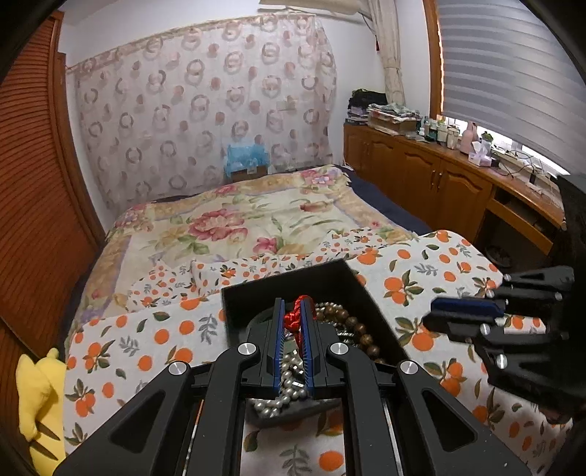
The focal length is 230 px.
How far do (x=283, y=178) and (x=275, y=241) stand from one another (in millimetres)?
578

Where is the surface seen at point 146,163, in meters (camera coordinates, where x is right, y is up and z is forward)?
(-1.243, 0.731, 1.523)

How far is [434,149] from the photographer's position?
114.1cm

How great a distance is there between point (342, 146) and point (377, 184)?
60.4 centimetres

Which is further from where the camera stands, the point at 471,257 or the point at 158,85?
the point at 158,85

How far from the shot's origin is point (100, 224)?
152.3cm

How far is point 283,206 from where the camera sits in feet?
3.469

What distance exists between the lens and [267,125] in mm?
1739

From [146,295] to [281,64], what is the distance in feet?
6.329

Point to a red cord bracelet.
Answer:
[295,317]

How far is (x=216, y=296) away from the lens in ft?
0.872

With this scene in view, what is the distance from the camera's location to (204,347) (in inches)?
8.41

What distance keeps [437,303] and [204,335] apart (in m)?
0.229

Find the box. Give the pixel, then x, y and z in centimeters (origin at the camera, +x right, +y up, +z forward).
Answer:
(293, 273), at (0.1, -2.3, 22.0)

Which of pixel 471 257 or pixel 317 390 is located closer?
pixel 317 390

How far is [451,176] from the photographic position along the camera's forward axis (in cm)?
105.2

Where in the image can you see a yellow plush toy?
(37,395)

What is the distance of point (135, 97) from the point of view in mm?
1157

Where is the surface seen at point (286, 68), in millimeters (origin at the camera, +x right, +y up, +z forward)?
(-51, 1534, 1453)

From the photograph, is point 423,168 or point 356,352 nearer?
point 356,352

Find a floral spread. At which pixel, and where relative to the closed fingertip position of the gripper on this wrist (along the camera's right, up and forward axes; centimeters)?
(234, 220), offset (-26.0, 16.6, 85.7)
